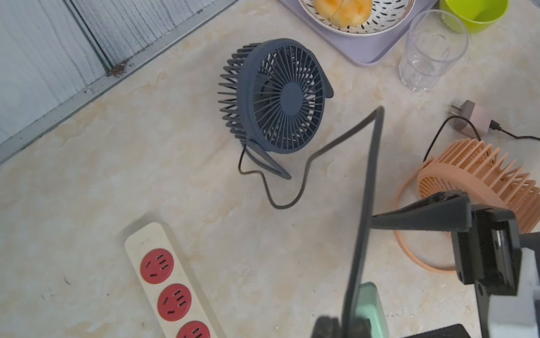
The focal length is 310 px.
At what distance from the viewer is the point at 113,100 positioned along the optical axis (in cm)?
50.1

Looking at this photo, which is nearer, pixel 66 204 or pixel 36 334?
pixel 36 334

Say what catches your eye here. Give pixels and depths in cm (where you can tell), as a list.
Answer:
- glass [432, 49]
- mint-green plug adapter [374, 317]
- orange fan [482, 176]: 28.4 cm
- dark blue desk fan [279, 96]: 36.7 cm
- cream power strip [183, 317]: 39.0 cm

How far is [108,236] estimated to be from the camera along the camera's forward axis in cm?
45.1

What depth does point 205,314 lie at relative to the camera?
388 mm

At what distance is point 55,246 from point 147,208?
4.39 inches

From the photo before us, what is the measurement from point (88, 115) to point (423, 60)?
475 millimetres

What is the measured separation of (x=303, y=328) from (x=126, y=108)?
0.375 m

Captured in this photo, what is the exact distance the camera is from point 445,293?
0.381 metres

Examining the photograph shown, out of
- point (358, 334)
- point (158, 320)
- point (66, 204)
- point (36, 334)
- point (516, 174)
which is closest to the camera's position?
point (358, 334)

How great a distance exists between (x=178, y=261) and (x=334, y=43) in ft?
1.184

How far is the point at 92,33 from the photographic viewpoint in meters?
0.474

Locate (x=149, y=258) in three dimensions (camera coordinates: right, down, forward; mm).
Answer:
(-135, 97, 409)

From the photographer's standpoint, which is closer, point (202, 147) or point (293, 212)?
point (293, 212)

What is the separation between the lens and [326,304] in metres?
0.397

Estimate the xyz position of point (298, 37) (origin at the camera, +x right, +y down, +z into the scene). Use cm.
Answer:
(5.0, -20.0, 50.0)

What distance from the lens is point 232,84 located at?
36.1 centimetres

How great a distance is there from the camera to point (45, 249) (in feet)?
1.495
